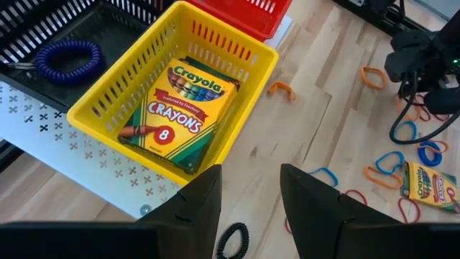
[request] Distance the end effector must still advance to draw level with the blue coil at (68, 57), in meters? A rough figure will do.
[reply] I'd say 0.15 meters.
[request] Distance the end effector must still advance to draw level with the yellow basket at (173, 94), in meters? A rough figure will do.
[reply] I'd say 0.12 meters.
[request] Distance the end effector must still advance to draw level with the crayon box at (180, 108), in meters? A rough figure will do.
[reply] I'd say 0.11 meters.
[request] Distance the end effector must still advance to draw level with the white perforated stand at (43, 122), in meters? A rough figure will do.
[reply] I'd say 0.10 meters.
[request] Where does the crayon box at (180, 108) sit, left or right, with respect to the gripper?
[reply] Left for the crayon box at (180, 108).
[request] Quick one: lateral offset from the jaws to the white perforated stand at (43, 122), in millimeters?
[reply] Should be 181 millimeters to the left.
